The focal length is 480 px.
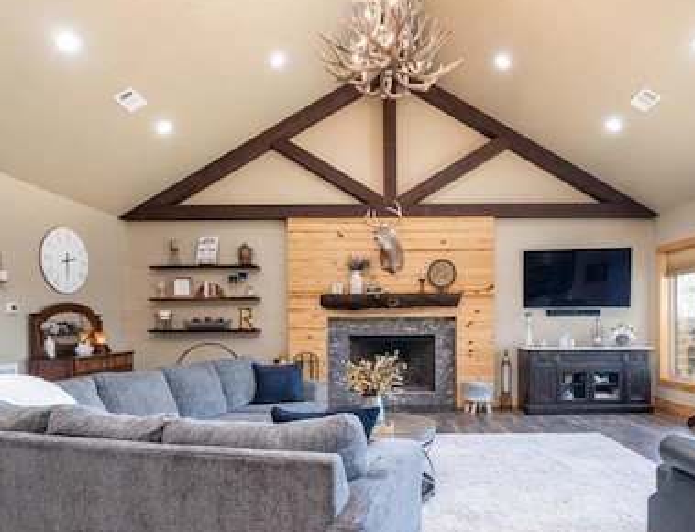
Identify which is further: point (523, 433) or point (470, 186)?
point (470, 186)

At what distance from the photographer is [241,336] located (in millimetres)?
6583

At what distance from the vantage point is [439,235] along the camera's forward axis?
6.42 meters

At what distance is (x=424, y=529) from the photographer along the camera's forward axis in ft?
8.30

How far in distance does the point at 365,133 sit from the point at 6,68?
12.4 ft

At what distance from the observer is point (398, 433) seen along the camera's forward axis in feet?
9.98

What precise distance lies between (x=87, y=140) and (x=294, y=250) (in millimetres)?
2508

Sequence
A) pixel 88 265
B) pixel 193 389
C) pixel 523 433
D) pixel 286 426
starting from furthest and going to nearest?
pixel 88 265
pixel 523 433
pixel 193 389
pixel 286 426

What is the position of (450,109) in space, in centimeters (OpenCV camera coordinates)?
(138, -199, 641)

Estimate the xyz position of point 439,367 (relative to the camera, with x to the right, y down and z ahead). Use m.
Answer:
(1.24, 1.37, 6.17)

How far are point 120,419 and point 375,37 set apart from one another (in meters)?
2.71

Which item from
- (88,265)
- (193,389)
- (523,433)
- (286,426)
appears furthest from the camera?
(88,265)

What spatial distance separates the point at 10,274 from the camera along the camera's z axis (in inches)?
195

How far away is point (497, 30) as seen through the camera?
15.8ft

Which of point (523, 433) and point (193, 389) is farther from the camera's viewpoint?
point (523, 433)

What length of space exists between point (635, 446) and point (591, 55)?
356cm

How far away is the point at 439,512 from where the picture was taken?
2743 millimetres

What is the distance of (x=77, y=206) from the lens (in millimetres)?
6023

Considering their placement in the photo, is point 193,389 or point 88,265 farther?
point 88,265

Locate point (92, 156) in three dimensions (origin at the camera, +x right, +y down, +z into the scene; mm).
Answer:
(-2539, -1058, 5378)

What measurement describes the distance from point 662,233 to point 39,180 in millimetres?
7289

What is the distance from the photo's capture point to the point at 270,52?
5186mm

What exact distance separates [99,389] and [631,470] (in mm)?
3826
